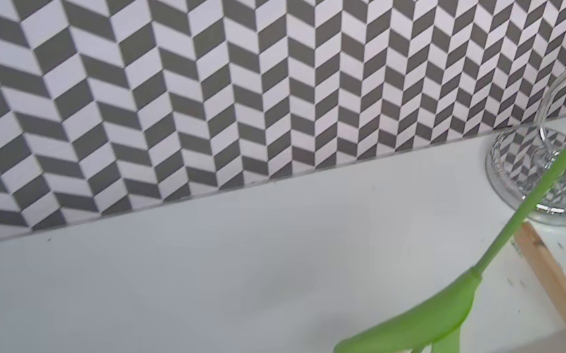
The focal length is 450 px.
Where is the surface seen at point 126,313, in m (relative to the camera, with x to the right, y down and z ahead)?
(-0.113, 0.099, 0.419)

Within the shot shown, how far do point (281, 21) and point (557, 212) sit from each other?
1.098ft

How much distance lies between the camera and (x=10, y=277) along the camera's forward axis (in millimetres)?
443

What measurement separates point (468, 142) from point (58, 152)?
410mm

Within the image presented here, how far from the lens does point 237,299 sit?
421 mm

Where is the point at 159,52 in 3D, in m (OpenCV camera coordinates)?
(-0.091, -0.094, 0.403)

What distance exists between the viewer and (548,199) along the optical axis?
0.437 meters

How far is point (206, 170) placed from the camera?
49.2cm

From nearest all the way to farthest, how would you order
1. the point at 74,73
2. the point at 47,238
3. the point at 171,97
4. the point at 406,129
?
the point at 74,73, the point at 171,97, the point at 47,238, the point at 406,129

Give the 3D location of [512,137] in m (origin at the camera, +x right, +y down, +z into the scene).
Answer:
(0.279, -0.042, 0.501)

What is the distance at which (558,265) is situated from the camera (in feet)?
1.344

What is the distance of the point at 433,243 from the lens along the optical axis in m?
0.440

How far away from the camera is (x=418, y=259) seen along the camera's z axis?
1.411 ft

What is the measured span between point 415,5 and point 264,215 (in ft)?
0.804

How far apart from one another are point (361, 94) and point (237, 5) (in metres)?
0.155

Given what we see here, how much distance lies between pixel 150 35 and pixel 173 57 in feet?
0.076

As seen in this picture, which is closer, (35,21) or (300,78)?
(35,21)

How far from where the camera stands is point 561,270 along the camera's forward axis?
0.379m

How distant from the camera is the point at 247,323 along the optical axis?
40.6cm

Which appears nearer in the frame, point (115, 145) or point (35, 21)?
point (35, 21)

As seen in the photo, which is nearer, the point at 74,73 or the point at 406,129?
the point at 74,73

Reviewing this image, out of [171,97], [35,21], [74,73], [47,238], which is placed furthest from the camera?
[47,238]

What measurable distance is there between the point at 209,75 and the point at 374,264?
0.715ft
